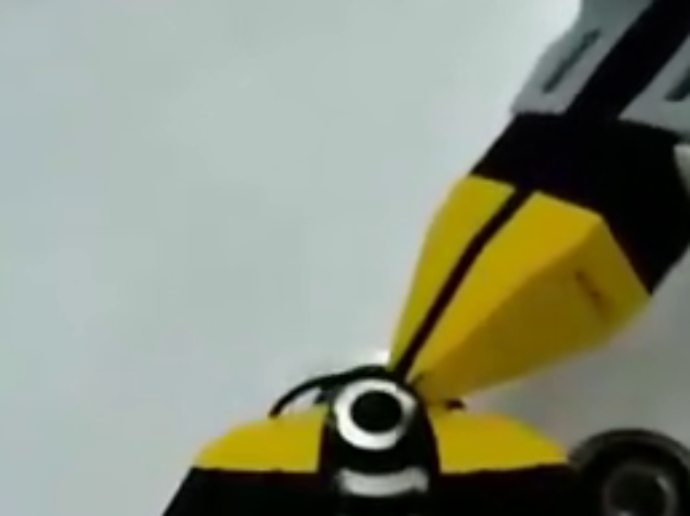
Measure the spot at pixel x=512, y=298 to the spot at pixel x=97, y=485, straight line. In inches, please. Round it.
Around 5 inches.
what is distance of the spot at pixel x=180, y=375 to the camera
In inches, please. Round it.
Around 7 inches.
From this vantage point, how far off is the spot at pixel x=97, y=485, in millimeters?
Around 139 millimeters.
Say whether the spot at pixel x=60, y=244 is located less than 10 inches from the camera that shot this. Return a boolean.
True
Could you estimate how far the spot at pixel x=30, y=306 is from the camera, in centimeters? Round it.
Around 18 centimeters.
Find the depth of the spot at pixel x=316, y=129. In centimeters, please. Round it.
Around 26 centimeters.
